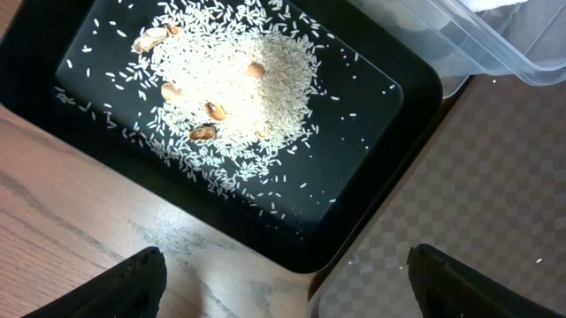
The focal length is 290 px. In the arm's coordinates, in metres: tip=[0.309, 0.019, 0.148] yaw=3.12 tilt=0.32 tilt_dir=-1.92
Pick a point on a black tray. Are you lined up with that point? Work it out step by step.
Black tray: pixel (302, 239)
Spot straight below the gripper: (264, 171)
Offset right in the picture ≈ 0.034 m
Offset up in the picture ≈ -0.063 m
Picture right, in the arm's axes = (cos(yaw), sin(yaw)) = (cos(3.12), sin(3.12)) = (-1.000, 0.022)
Picture up, in the arm's axes = (-sin(yaw), cos(yaw)) = (-0.022, -1.000)
Move = offset right × picture right + offset up × picture up = 0.034 × (-1.000, 0.022) + (-0.063) × (-0.022, -1.000) = (-0.033, 0.064) m
New position = tip + move = (0.309, 0.019) + (-0.033, 0.064) = (0.276, 0.083) m
Length of the move = √((-0.033)² + 0.064²) = 0.072 m
Lined up (within 0.02 m)? 0.072 ≥ 0.02, so no
